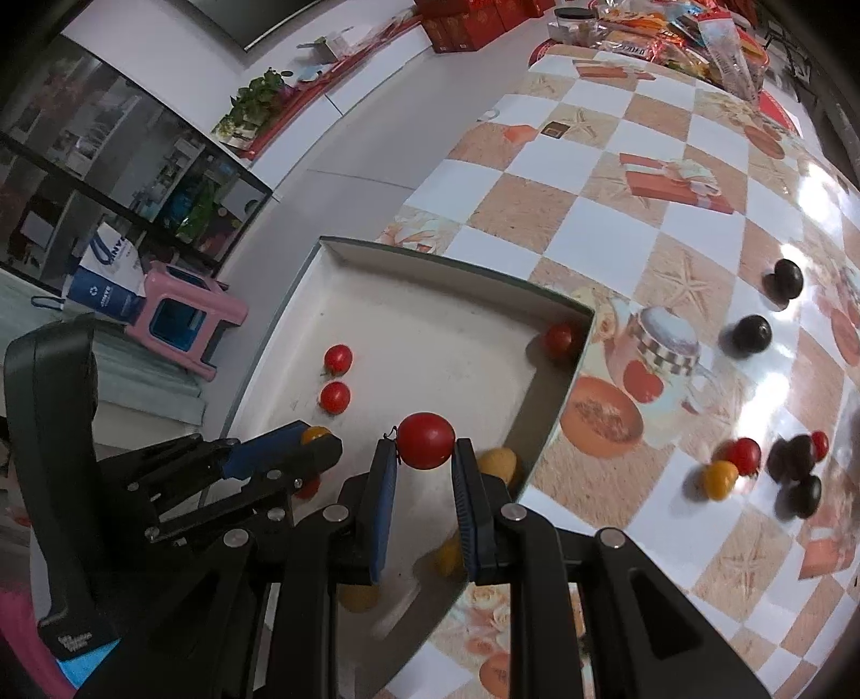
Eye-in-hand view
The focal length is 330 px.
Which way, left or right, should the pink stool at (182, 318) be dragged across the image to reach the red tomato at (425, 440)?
right
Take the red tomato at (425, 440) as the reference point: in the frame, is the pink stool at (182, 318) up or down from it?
up
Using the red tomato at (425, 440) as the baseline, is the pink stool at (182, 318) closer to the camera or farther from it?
farther
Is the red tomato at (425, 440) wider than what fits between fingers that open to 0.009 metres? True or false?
True.
